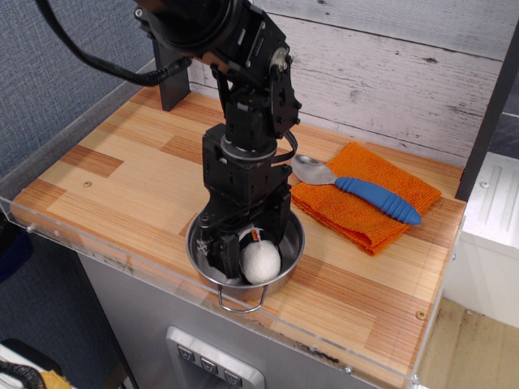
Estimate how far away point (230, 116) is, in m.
0.34
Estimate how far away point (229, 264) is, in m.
0.37
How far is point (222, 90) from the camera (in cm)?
33.3
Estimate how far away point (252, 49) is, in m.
0.28
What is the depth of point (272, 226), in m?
0.42
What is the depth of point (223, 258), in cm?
37.0
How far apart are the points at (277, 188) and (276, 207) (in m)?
0.01
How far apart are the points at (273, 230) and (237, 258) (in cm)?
5.5
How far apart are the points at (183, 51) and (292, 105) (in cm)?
11.5
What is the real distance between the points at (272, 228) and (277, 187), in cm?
3.9
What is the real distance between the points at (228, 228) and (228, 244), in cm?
1.2
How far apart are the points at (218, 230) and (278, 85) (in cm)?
11.4
